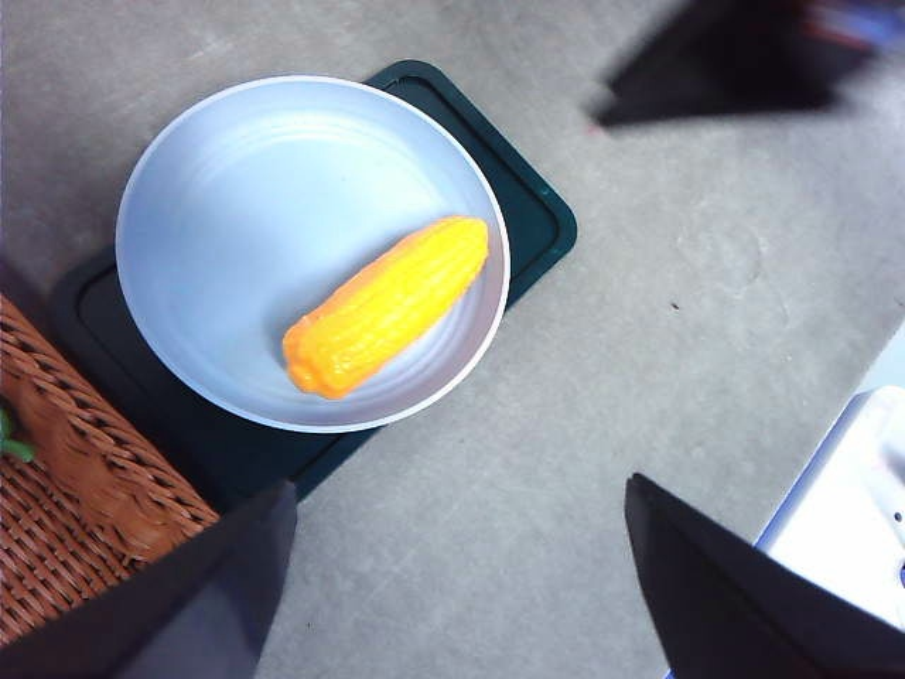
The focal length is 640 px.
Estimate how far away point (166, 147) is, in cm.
33.8
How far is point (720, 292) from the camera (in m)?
0.44
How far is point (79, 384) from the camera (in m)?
0.27
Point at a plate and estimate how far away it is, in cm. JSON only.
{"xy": [283, 184], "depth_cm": 37.8}
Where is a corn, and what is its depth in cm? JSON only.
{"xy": [386, 304], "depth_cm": 33.6}
